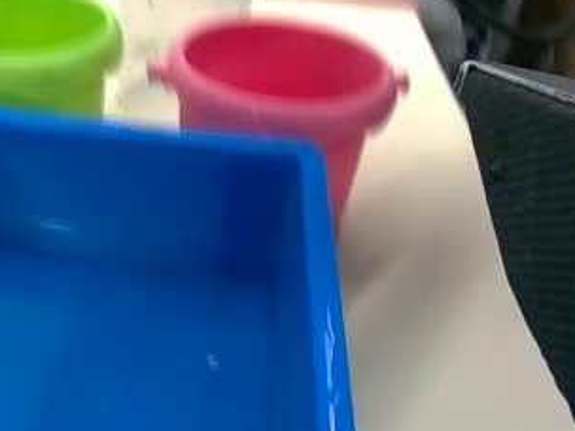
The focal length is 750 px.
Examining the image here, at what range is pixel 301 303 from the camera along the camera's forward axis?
0.823 feet

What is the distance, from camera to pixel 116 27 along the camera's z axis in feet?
1.174

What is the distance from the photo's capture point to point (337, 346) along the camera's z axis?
0.224m

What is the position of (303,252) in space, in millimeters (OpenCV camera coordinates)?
(5, 12, 264)

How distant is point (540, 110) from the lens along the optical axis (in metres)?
0.084

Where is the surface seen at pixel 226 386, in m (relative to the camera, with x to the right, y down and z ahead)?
(-0.024, 0.063, 0.286)

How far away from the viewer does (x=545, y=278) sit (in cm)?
8.6

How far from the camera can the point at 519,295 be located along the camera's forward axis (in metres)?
0.093

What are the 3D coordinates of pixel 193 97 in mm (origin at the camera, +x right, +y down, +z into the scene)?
(-42, -52, 327)

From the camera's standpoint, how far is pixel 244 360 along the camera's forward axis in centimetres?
29.8

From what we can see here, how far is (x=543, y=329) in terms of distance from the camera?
8.8 cm

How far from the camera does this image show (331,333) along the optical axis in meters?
0.227
